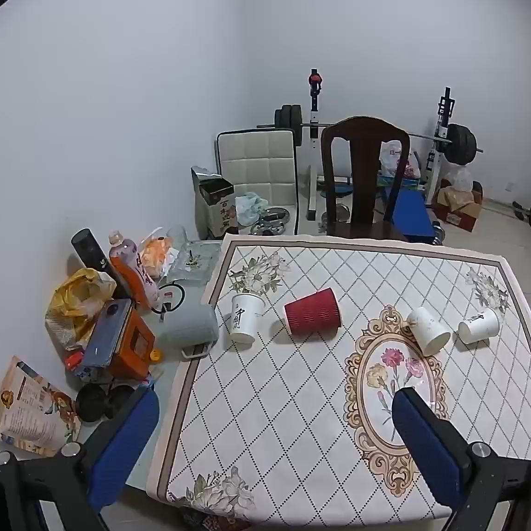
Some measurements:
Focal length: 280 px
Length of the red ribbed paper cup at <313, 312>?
Approx. 0.105 m.
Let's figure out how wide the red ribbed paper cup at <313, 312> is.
Approx. 0.071 m.
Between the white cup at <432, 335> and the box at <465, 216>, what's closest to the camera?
The white cup.
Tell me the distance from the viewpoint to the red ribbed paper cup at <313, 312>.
Approx. 0.553 m.
